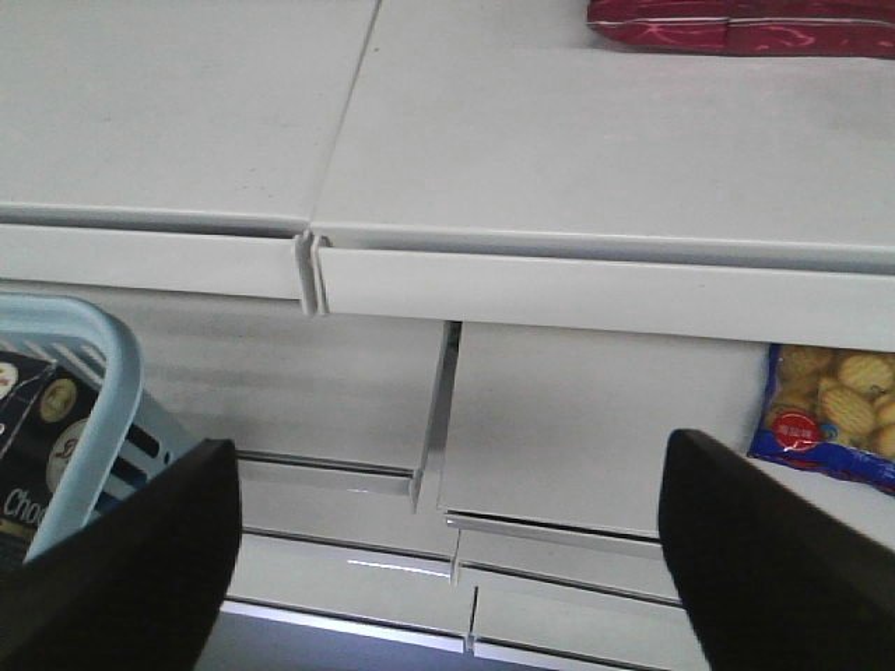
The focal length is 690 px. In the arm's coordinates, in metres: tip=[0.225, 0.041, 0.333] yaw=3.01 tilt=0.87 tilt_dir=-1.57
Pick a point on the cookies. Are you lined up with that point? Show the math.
Cookies: at (35, 421)
Going straight down, the gripper lands at: (480, 550)
Offset right in the image ≈ -0.194 m
Offset up in the image ≈ 0.067 m
Image right, in the arm's axes = (cos(yaw), sin(yaw)) = (cos(3.01), sin(3.01)) = (-0.991, 0.131)
Image up, in the arm's axes = (-sin(yaw), cos(yaw)) = (-0.131, -0.991)
Move = offset right × image right + offset up × image up = -0.194 × (-0.991, 0.131) + 0.067 × (-0.131, -0.991) = (0.183, -0.092) m
New position = tip + move = (0.225, 0.041) + (0.183, -0.092) = (0.408, -0.051) m
Length of the move = √(0.183² + (-0.092)²) = 0.205 m
Lined up (within 0.02 m)? 0.205 ≥ 0.02, so no
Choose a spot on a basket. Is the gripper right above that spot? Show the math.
Basket: at (113, 379)
Going straight down, the gripper lands at: (480, 550)
Offset right in the image ≈ -0.161 m
Offset up in the image ≈ 0.083 m
Image right, in the arm's axes = (cos(yaw), sin(yaw)) = (cos(3.01), sin(3.01)) = (-0.991, 0.131)
Image up, in the arm's axes = (-sin(yaw), cos(yaw)) = (-0.131, -0.991)
Move = offset right × image right + offset up × image up = -0.161 × (-0.991, 0.131) + 0.083 × (-0.131, -0.991) = (0.149, -0.103) m
New position = tip + move = (0.225, 0.041) + (0.149, -0.103) = (0.374, -0.062) m
Length of the move = √(0.149² + (-0.103)²) = 0.181 m
Lined up (within 0.02 m)? 0.181 ≥ 0.02, so no
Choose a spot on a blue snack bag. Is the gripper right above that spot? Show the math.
Blue snack bag: at (832, 411)
Going straight down, the gripper lands at: (480, 550)
Offset right in the image ≈ 0.212 m
Offset up in the image ≈ 0.133 m
Image right, in the arm's axes = (cos(yaw), sin(yaw)) = (cos(3.01), sin(3.01)) = (-0.991, 0.131)
Image up, in the arm's axes = (-sin(yaw), cos(yaw)) = (-0.131, -0.991)
Move = offset right × image right + offset up × image up = 0.212 × (-0.991, 0.131) + 0.133 × (-0.131, -0.991) = (-0.228, -0.104) m
New position = tip + move = (0.225, 0.041) + (-0.228, -0.104) = (-0.003, -0.063) m
Length of the move = √((-0.228)² + (-0.104)²) = 0.251 m
Lined up (within 0.02 m)? 0.251 ≥ 0.02, so no
